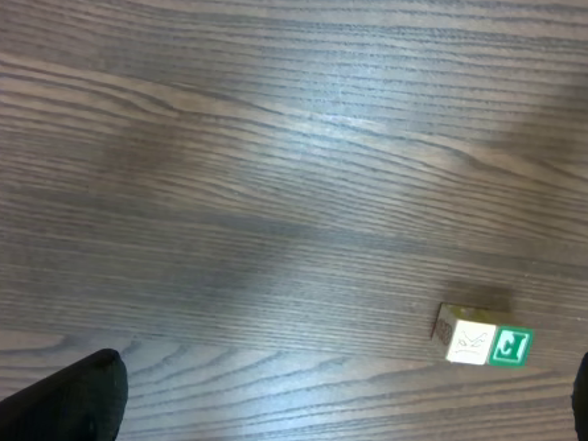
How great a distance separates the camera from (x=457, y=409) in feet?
1.061

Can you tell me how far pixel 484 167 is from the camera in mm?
283

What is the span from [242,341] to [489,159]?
0.688 feet

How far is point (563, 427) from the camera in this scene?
0.338 metres

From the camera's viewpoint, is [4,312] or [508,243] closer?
[4,312]

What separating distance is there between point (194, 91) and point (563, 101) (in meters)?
0.245

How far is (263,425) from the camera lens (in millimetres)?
310

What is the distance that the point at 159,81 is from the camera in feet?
0.841

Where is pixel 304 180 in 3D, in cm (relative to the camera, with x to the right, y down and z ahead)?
(0.8, -2.6, 27.5)

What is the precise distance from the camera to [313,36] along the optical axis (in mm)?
258

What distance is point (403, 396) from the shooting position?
1.036 feet

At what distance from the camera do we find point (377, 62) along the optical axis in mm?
264

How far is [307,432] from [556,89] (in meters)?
0.303

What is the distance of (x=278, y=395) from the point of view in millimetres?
306

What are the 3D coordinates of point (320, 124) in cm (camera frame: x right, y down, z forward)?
(1.7, -6.0, 26.9)

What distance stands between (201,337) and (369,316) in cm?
11.4

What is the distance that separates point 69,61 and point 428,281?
0.852ft

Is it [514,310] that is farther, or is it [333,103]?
[514,310]

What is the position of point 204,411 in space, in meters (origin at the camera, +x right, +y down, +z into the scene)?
(-0.061, 0.132, 0.303)

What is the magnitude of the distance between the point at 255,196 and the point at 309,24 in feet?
0.355

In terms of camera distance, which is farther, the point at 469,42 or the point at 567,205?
the point at 567,205
